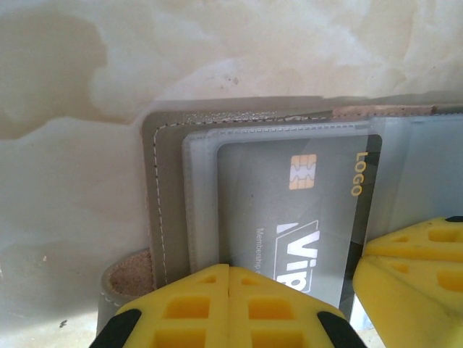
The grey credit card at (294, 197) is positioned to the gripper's right.
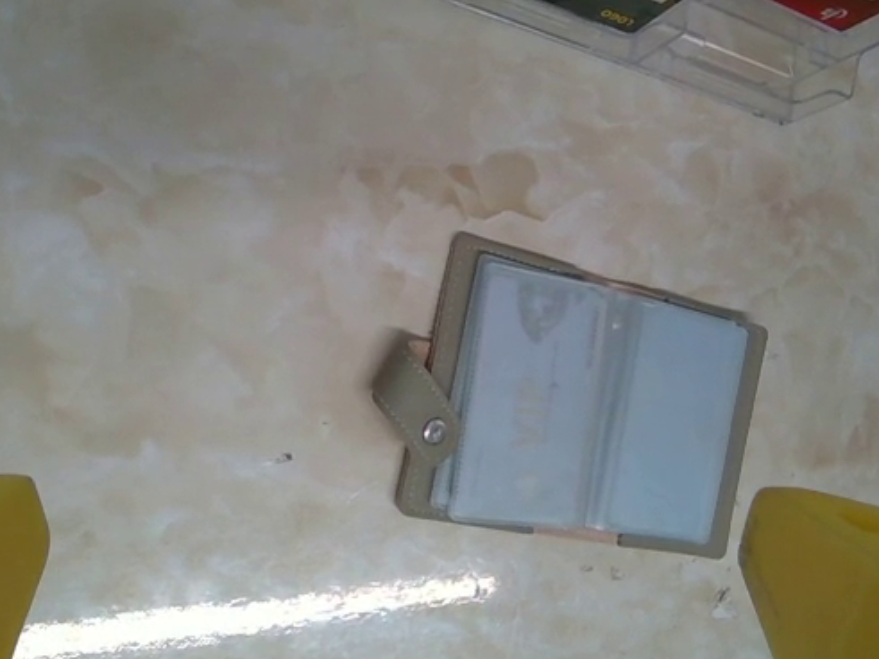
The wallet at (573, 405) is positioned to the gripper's right.
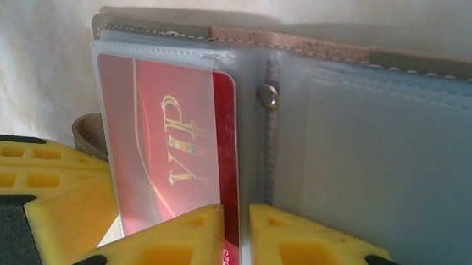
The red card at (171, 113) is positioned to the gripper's left.
